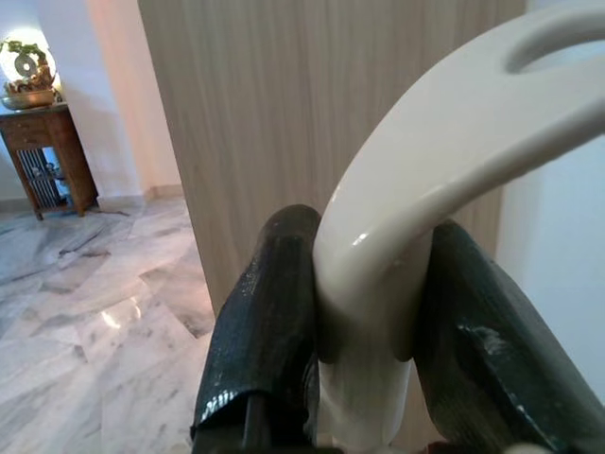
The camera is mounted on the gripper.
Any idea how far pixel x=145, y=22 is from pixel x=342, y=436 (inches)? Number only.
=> 20.6
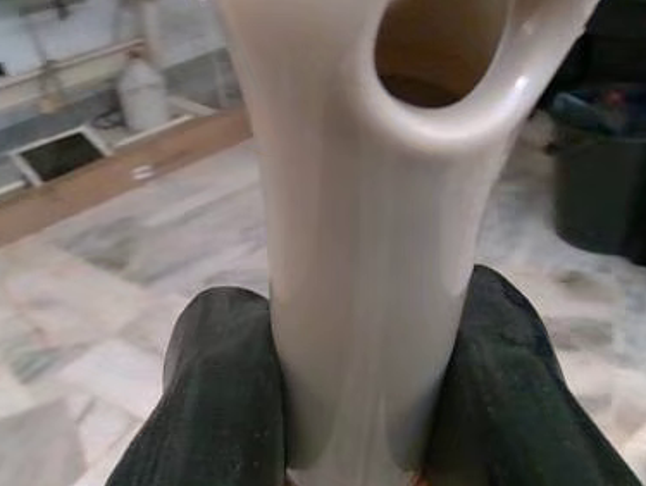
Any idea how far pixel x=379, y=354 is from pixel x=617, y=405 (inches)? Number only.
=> 44.8
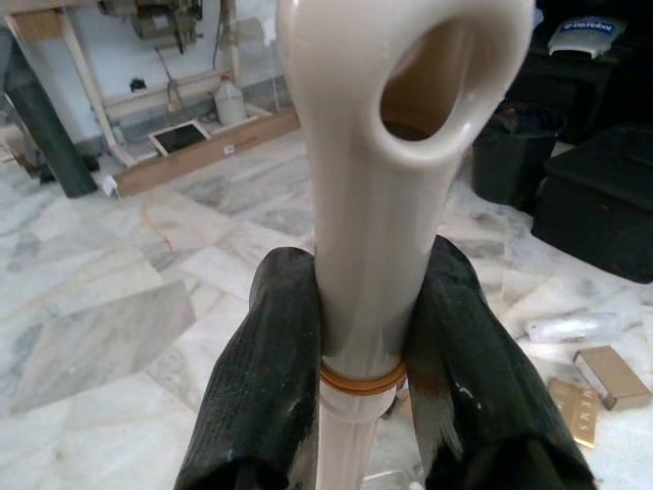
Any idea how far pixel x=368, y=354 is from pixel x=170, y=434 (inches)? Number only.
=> 37.7
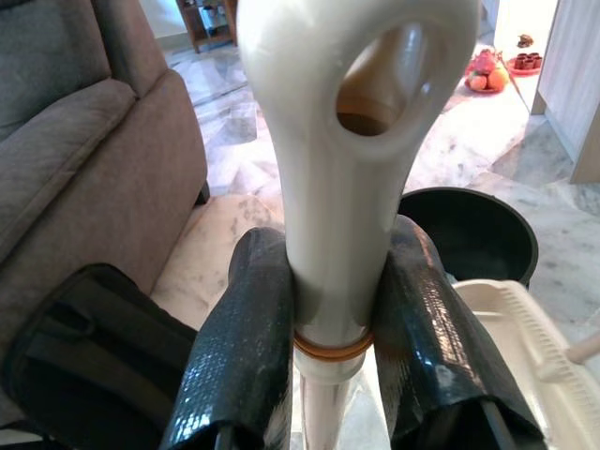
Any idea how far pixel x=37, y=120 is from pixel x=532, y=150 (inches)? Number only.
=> 54.0
